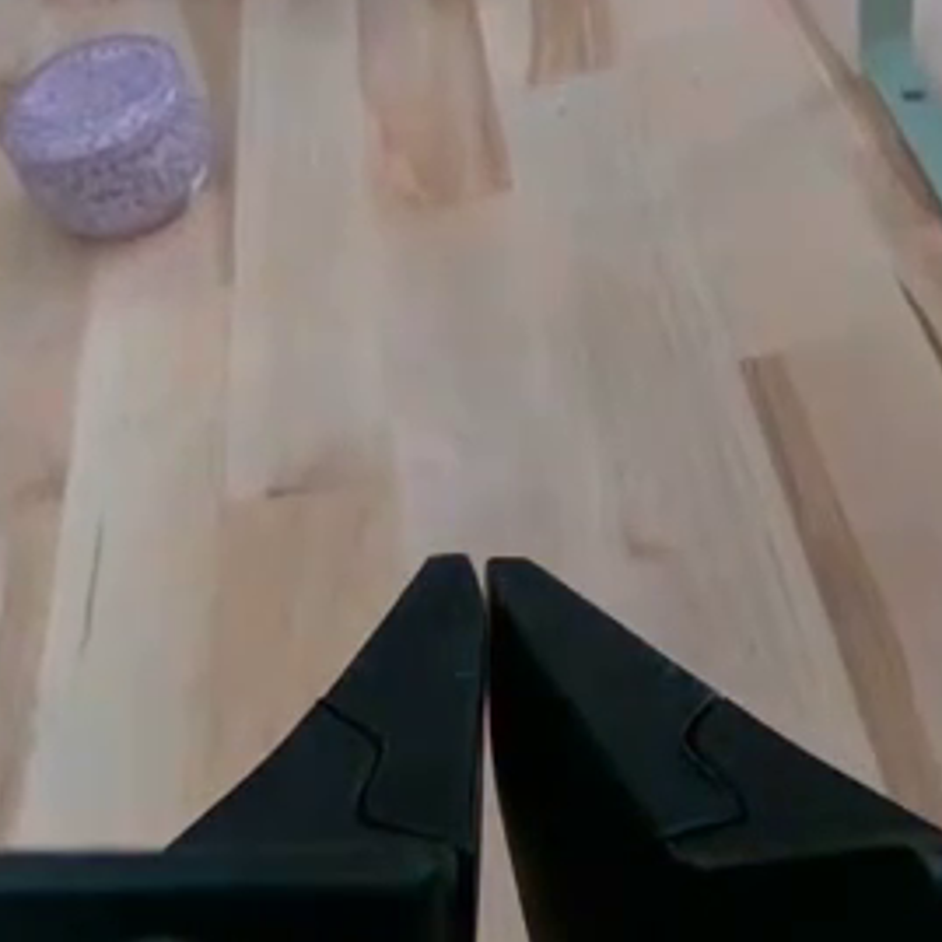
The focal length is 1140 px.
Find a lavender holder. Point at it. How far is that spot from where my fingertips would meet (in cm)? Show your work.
Where the fingertips would meet: at (506, 620), depth ≈ 10.9 cm
Lavender holder: at (106, 134), depth ≈ 33.7 cm
Ahead = object depth - fingertip depth = 33.7 - 10.9 = 22.8 cm
Right of the fingertips ≈ -9.6 cm
Down from the fingertips ≈ -10.5 cm
Straight-line distance = sqrt(ahead^2 + right^2 + down^2) = sqrt(22.8^2 + (-9.6)^2 + (-10.5)^2) = 26.9 cm
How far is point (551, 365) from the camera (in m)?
0.29
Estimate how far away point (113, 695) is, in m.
0.26
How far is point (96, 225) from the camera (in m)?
0.36
